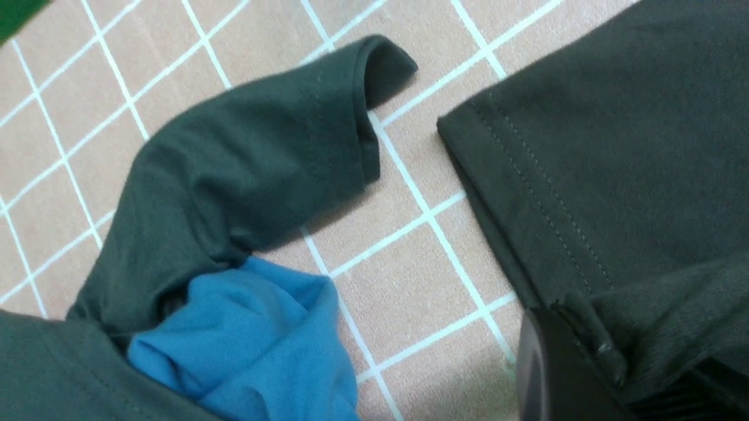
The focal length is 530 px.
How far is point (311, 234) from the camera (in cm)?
20.6
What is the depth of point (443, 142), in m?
0.189
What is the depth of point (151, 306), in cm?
17.6
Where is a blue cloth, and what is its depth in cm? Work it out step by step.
Position in the image: (246, 351)
Edges: (133, 339), (339, 339)
Size in pixels = 339 - 133 = 206 px
True size ≈ 6.0 cm
Distance = focal length · true size / size in pixels = 530 · 6.0 / 206 = 15.4 cm
